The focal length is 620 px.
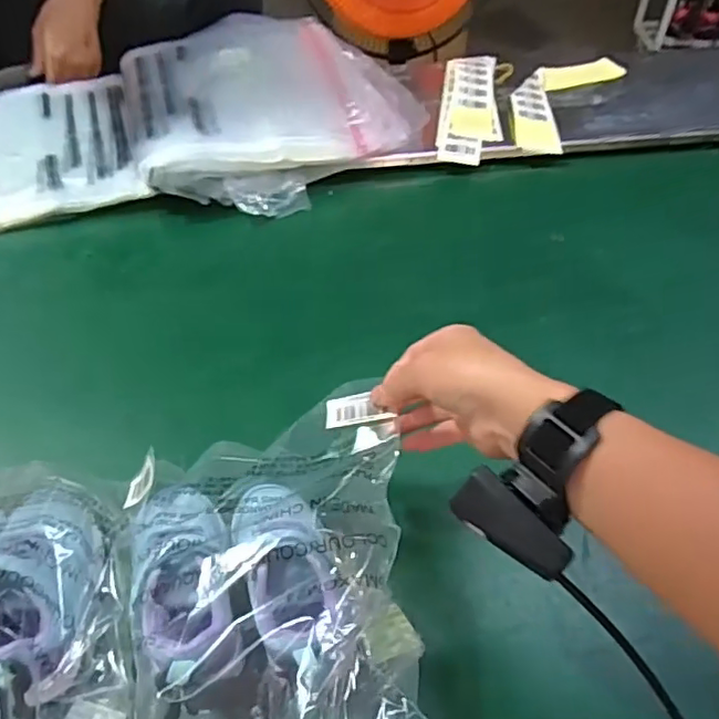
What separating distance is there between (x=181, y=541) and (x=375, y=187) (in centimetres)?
54.6

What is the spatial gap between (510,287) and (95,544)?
46.2 centimetres

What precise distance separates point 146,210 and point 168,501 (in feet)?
1.457

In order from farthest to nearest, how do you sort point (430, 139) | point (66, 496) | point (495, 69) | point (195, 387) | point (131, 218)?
point (495, 69)
point (430, 139)
point (131, 218)
point (195, 387)
point (66, 496)

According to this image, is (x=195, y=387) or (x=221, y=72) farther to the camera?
(x=221, y=72)

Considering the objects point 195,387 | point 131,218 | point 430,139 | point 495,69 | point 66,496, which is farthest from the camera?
point 495,69

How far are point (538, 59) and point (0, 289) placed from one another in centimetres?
213.2

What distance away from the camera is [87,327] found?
0.649 metres

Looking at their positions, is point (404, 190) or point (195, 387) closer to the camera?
point (195, 387)

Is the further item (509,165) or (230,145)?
(509,165)

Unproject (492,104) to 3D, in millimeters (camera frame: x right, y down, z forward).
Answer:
(175, -320, 903)

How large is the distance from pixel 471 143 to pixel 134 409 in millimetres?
537

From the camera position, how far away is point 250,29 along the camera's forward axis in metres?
0.920

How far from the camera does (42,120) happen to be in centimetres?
85.9

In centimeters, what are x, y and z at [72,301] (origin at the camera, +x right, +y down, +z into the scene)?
(-29.9, -5.1, 67.3)

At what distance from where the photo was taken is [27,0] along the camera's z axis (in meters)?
1.058

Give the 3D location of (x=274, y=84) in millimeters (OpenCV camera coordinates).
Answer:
(-102, -315, 827)

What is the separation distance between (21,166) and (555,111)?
67.5 cm

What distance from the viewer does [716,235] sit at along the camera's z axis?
28.24 inches

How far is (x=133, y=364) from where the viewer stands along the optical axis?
0.623 m

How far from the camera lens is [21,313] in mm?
662

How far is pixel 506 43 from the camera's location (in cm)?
242.4

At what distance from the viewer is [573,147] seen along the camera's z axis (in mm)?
863
